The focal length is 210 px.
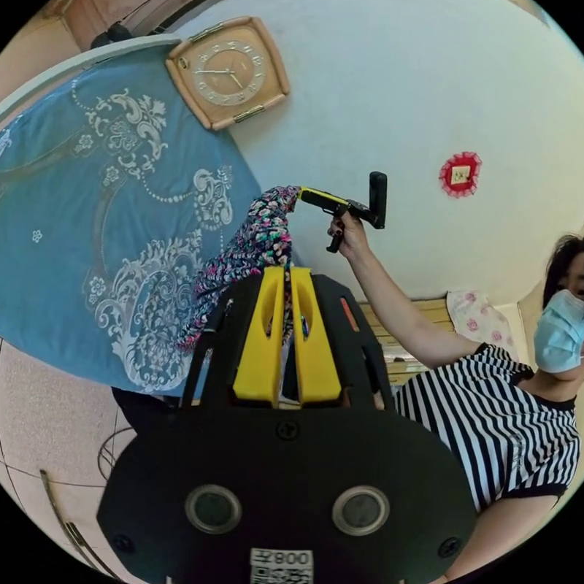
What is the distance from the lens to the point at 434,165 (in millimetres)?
817

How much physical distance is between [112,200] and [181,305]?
42.1 centimetres

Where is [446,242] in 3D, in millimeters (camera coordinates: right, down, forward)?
(1187, -357, 1285)

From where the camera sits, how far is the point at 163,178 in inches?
21.92

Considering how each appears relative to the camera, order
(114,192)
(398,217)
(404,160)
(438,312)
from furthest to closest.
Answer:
(438,312), (398,217), (404,160), (114,192)

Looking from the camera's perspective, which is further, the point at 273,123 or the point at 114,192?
the point at 273,123

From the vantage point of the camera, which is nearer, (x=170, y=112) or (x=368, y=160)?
(x=170, y=112)

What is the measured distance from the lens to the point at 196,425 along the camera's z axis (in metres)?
0.049

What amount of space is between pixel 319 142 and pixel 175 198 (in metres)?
0.743

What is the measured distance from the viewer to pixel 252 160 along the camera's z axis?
100.4 cm

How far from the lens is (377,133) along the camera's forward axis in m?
0.757

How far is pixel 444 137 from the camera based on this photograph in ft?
2.172

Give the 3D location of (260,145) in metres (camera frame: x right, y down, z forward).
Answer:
(-0.170, -0.780, 0.920)

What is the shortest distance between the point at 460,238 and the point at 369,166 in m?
0.949

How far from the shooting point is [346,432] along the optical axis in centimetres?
4.9

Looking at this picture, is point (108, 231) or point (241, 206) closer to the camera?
point (108, 231)

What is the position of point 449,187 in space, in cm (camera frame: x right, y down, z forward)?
(93.8, -59.6, 90.5)

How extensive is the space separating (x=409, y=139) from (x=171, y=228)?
114.2cm

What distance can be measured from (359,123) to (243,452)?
3.705 ft

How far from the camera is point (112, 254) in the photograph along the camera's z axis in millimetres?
431

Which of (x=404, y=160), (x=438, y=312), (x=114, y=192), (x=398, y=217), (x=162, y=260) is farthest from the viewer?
(x=438, y=312)

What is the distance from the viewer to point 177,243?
653mm

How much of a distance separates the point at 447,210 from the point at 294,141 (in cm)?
104.9
